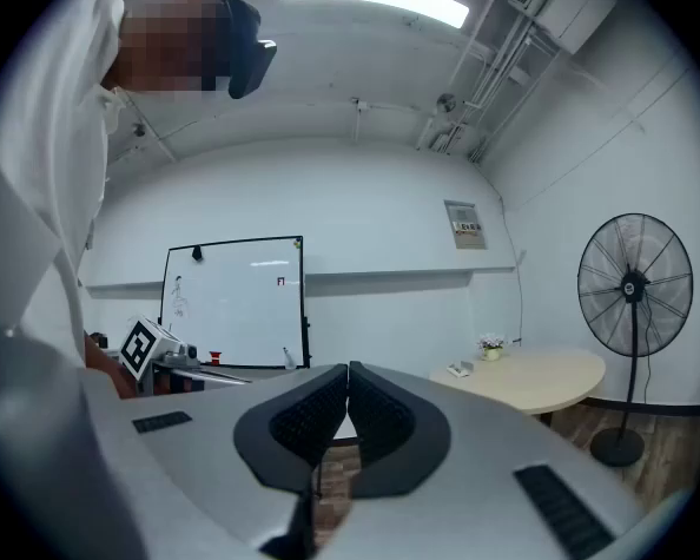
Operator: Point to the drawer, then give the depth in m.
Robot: I can't spot any drawer.
Operator: Point to a whiteboard.
Robot: column 235, row 300
